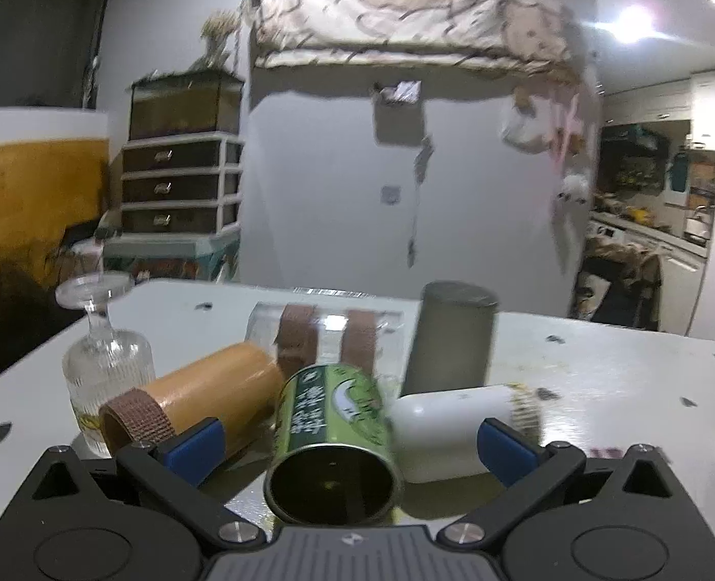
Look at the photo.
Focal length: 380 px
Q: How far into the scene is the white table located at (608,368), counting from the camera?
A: approximately 0.405 m
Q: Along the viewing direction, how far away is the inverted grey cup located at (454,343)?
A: approximately 0.268 m
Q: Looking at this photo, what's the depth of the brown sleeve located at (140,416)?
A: approximately 0.168 m
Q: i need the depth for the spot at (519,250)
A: approximately 1.094 m
